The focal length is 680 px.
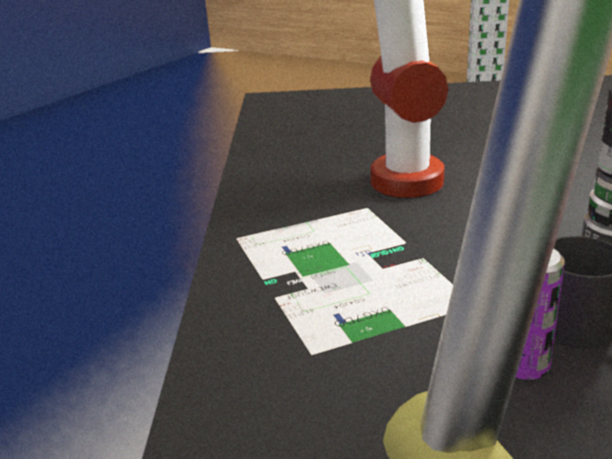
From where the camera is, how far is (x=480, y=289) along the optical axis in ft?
1.085

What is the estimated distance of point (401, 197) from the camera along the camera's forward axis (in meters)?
1.070

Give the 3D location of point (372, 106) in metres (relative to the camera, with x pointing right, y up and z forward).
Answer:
(0.149, 0.275, 1.503)

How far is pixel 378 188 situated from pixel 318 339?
0.393m

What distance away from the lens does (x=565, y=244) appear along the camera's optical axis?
75.4 centimetres

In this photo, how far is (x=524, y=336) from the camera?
342mm

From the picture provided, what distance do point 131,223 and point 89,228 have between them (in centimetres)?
15.4

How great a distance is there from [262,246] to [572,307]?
43.4cm

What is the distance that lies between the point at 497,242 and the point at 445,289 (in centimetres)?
52.7

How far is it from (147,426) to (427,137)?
3.332 ft

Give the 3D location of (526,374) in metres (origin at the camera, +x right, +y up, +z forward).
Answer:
(0.221, -0.146, 0.670)

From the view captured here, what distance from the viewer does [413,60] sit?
991mm

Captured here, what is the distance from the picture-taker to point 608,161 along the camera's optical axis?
2.766 feet

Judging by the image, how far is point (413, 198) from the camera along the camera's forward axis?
3.516ft

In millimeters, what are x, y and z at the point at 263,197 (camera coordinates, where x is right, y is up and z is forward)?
(-69, 53, 1109)

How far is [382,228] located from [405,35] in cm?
28.1

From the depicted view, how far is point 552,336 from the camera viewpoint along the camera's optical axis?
0.657 meters

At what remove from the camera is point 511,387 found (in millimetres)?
357
